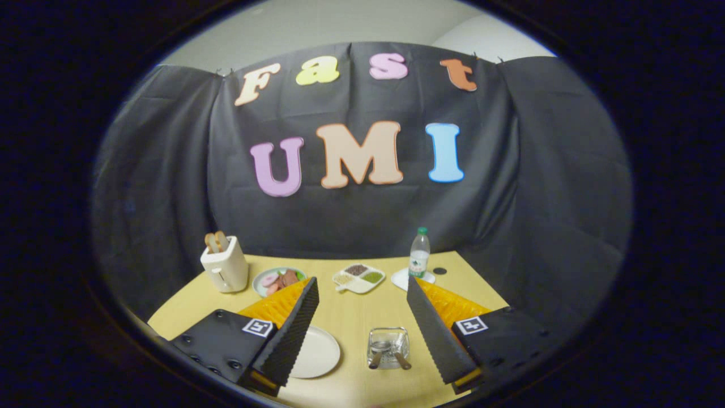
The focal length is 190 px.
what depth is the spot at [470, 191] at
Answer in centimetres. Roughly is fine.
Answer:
74
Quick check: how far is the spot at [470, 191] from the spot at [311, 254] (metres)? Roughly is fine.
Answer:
0.83
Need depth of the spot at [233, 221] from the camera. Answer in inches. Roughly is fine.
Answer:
33
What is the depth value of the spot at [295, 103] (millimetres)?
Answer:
682
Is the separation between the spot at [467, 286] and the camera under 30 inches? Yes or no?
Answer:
Yes
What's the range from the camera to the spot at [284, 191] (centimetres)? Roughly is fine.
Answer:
79
